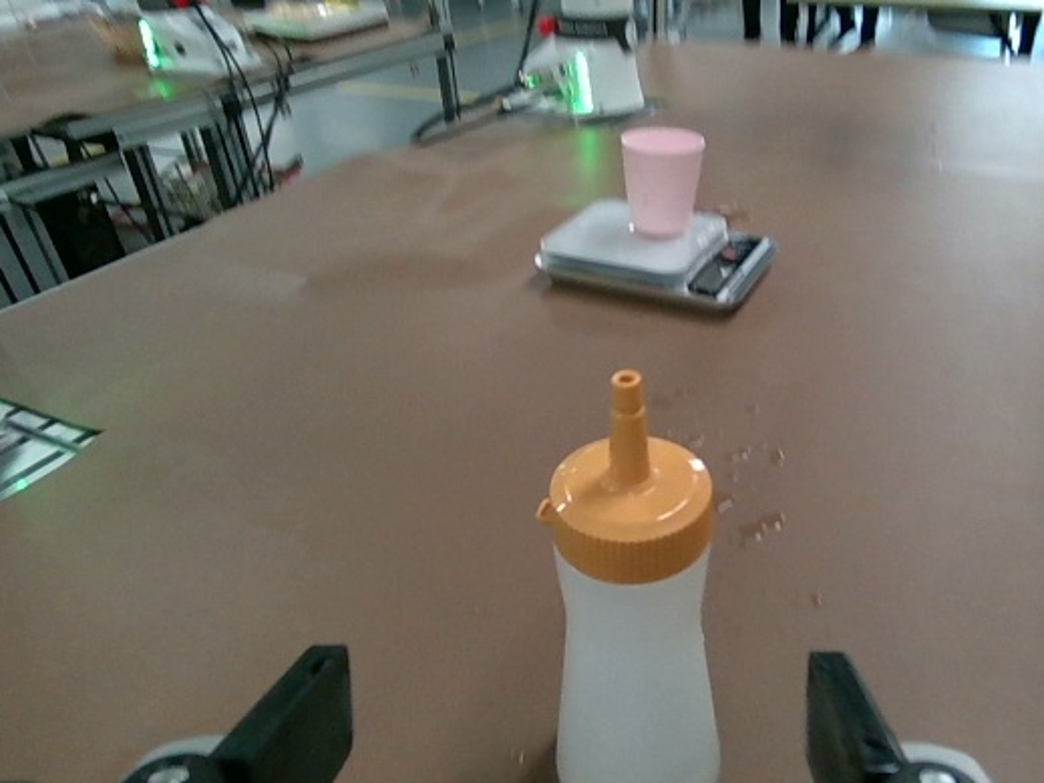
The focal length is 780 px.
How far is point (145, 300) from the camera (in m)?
0.721
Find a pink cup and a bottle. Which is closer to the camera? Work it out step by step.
Pink cup: at (662, 176), depth ≈ 69.2 cm
Bottle: at (634, 681), depth ≈ 27.7 cm
Comparison: 27.7 < 69.2
Answer: bottle
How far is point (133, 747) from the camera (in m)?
0.345
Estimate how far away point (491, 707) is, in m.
0.363
